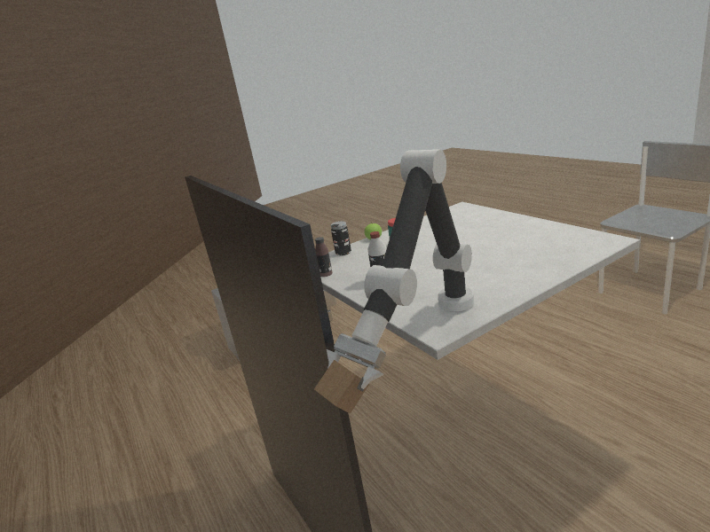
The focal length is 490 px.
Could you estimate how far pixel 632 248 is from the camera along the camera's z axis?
158.2cm

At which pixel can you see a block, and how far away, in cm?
(340, 387), 90.9 cm

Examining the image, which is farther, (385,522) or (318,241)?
(385,522)

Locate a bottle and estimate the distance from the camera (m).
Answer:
[323, 257], 1.681 m

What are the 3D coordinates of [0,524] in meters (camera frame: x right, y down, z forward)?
(-1.505, 1.098, 2.063)

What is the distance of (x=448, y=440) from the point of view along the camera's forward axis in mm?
2106

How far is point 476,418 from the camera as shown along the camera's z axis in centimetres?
220.2

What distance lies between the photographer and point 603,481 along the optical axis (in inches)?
71.04

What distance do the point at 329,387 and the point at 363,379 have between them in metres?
0.065

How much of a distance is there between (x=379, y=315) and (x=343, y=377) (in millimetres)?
139

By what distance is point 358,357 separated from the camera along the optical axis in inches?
37.16

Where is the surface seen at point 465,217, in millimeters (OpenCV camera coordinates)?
(464, -203, 2043)

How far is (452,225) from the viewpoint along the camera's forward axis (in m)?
1.237

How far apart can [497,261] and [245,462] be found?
142.9 centimetres

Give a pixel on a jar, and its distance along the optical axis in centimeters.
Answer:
(341, 238), 183.2 centimeters

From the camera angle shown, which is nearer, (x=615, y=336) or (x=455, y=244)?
(x=455, y=244)

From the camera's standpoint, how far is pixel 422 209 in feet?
3.489

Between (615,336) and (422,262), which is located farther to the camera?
(615,336)

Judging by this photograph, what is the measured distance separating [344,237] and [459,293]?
0.617 m

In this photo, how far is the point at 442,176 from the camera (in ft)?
3.704
